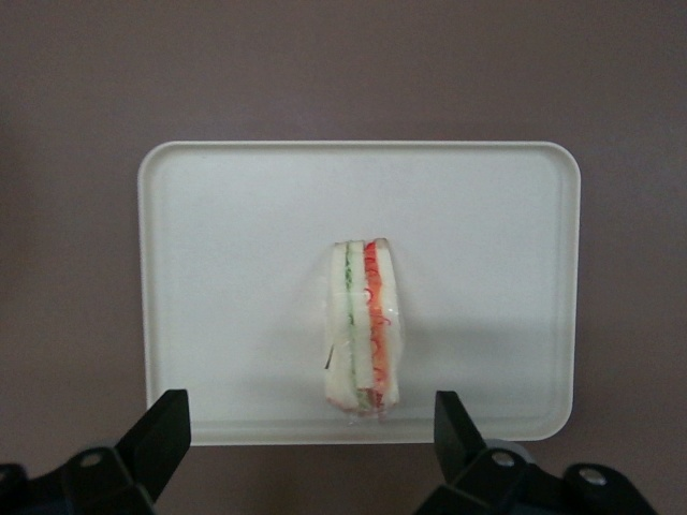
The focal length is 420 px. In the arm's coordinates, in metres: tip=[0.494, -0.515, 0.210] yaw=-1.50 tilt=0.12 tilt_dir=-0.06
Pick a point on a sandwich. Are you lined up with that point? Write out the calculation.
Sandwich: pixel (365, 327)
Going straight down, the gripper lands at: (326, 320)
Gap right in the image ~ 0.029 m
Gap up in the image ~ -0.001 m
Image right, in the arm's axes = (cos(yaw), sin(yaw)) = (cos(-1.50), sin(-1.50)) = (0.071, -0.997)
Image up, in the arm's axes = (-sin(yaw), cos(yaw)) = (0.997, 0.071)
Move = gap right * image right + gap up * image up = 0.029 * (0.071, -0.997) + (-0.001) * (0.997, 0.071) = (0.001, -0.029) m
Target = tip + move = (0.494, -0.515) + (0.001, -0.029) = (0.495, -0.544) m
Distance to move = sqrt(0.001**2 + (-0.029)**2) = 0.029 m
Lined up (within 0.02 m)? 0.029 >= 0.02, so no
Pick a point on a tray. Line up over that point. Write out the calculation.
Tray: pixel (215, 268)
Going straight down, the gripper lands at: (326, 320)
Gap right in the image ~ -0.098 m
Gap up in the image ~ 0.040 m
Image right, in the arm's axes = (cos(yaw), sin(yaw)) = (cos(-1.50), sin(-1.50)) = (0.071, -0.997)
Image up, in the arm's axes = (-sin(yaw), cos(yaw)) = (0.997, 0.071)
Move = gap right * image right + gap up * image up = -0.098 * (0.071, -0.997) + 0.040 * (0.997, 0.071) = (0.033, 0.101) m
Target = tip + move = (0.494, -0.515) + (0.033, 0.101) = (0.527, -0.414) m
Distance to move = sqrt(0.033**2 + 0.101**2) = 0.106 m
Lined up before the move (within 0.02 m)? 0.106 >= 0.02, so no
